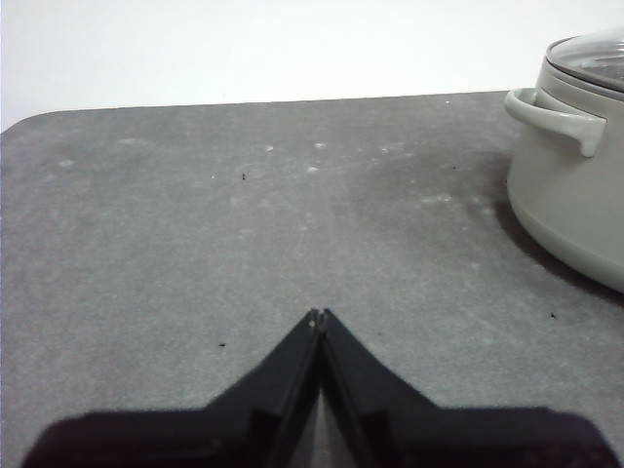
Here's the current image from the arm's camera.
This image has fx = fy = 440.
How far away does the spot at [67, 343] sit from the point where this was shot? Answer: Its depth is about 0.285 metres.
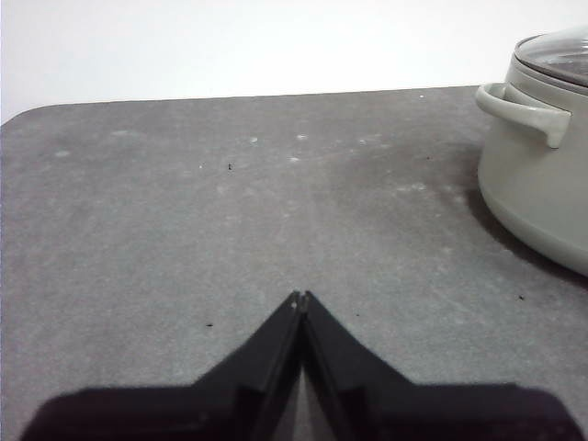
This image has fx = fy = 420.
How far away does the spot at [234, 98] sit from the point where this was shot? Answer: Its depth is about 0.714 metres.
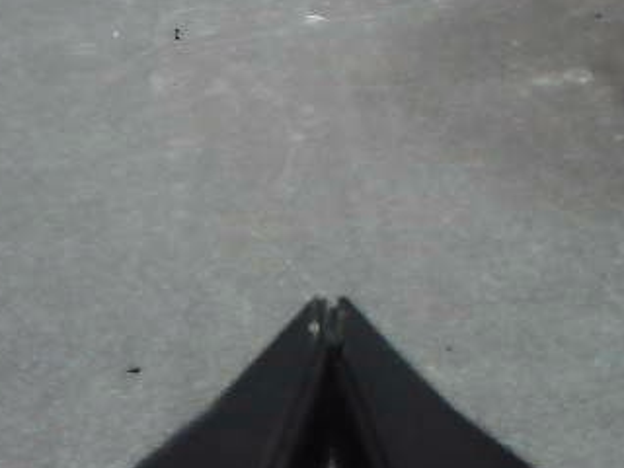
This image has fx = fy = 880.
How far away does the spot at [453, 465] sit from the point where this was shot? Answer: Its depth is about 0.086 metres.
